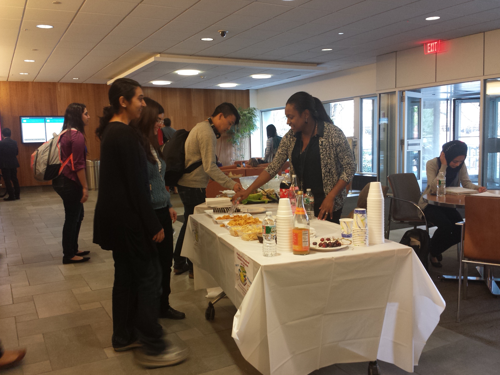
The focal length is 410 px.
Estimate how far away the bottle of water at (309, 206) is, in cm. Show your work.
Endpoints: (309, 188), (309, 219)
Actual size: about 20.0 cm
Size in pixels = 219 - 188 = 31 px
Distance from the camera = focal length * actual size / size in pixels = 410 * 20.0 / 31 = 264.5 cm
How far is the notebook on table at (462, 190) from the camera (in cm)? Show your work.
Endpoints: (445, 190), (478, 191)
Actual size: about 32.2 cm
Size in pixels = sqrt((478 - 445)^2 + (191 - 190)^2) = 33 px
Distance from the camera = focal length * actual size / size in pixels = 410 * 32.2 / 33 = 400.1 cm
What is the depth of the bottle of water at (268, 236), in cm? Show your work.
Endpoints: (269, 211), (269, 256)
Actual size: about 21.7 cm
Size in pixels = 256 - 211 = 45 px
Distance from the camera = focal length * actual size / size in pixels = 410 * 21.7 / 45 = 197.7 cm
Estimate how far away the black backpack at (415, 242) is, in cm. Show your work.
Endpoints: (400, 240), (427, 268)
Actual size: about 34.7 cm
Size in pixels = sqrt((427 - 400)^2 + (268 - 240)^2) = 39 px
Distance from the camera = focal length * actual size / size in pixels = 410 * 34.7 / 39 = 364.8 cm
